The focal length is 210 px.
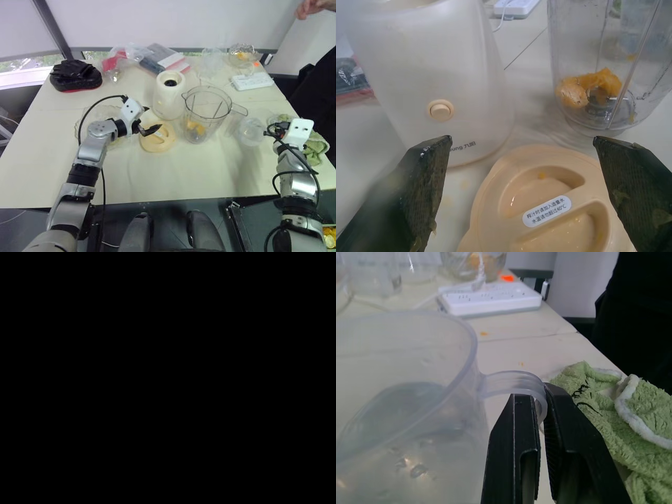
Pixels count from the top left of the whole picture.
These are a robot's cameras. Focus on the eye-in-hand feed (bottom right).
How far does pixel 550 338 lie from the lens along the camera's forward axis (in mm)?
339

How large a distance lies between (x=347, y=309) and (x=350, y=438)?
29.4 centimetres

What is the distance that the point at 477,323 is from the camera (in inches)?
14.16

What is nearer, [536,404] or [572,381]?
[536,404]

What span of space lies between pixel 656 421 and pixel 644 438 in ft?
0.062

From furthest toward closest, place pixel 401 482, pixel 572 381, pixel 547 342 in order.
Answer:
pixel 547 342 > pixel 572 381 > pixel 401 482

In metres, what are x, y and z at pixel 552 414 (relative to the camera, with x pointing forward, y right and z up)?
(0.071, 0.017, -0.012)

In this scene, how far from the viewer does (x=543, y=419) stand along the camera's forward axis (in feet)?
0.266

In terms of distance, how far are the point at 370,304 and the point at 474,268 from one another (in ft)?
0.802

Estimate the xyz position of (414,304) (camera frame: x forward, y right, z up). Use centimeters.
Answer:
(40.0, -16.9, 14.3)

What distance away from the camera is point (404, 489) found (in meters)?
0.132

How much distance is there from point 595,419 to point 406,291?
445 mm

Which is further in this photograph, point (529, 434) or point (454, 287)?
point (454, 287)

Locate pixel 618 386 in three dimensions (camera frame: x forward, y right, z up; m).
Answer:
(0.246, 0.140, -0.010)

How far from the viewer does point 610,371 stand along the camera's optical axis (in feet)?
0.825

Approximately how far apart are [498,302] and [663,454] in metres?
0.322

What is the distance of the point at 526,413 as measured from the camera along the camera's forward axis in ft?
0.232

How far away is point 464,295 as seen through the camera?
15.08 inches

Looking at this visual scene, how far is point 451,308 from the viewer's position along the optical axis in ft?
1.155

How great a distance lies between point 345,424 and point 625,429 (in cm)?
24.1

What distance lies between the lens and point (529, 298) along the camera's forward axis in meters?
0.397

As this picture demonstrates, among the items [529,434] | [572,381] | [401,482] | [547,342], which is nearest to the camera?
[529,434]

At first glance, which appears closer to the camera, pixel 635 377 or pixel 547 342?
pixel 635 377
